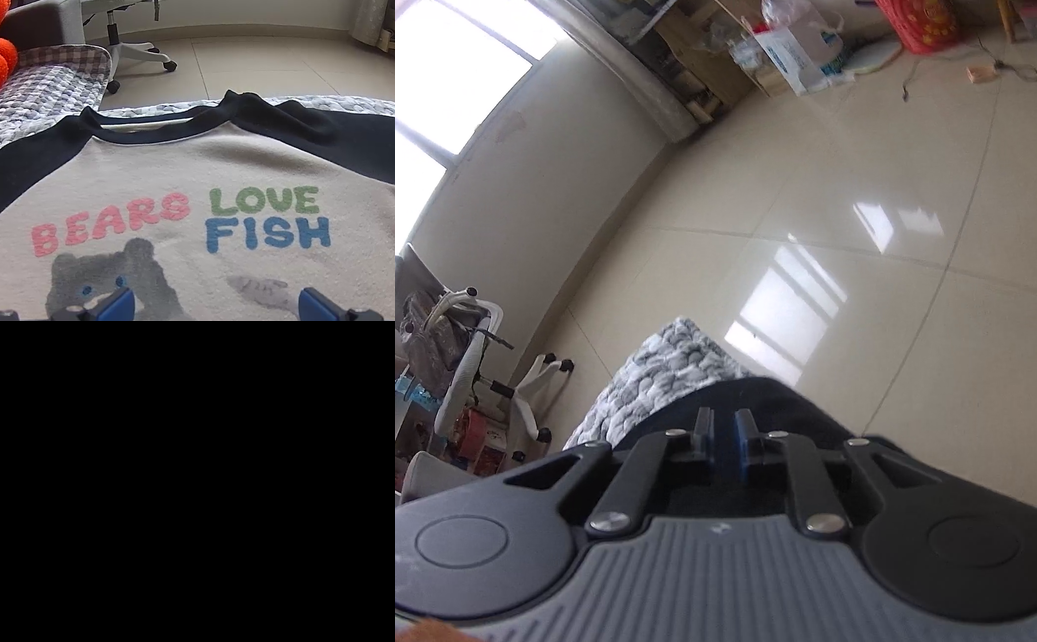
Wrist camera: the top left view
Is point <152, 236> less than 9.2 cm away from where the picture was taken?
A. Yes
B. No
B
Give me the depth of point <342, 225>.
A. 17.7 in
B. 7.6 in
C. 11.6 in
B
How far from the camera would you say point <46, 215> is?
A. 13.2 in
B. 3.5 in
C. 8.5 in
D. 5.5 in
C
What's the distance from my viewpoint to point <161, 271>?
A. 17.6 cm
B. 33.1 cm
A
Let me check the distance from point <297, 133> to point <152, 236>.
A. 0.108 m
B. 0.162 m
B
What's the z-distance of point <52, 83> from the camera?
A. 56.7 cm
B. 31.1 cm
A
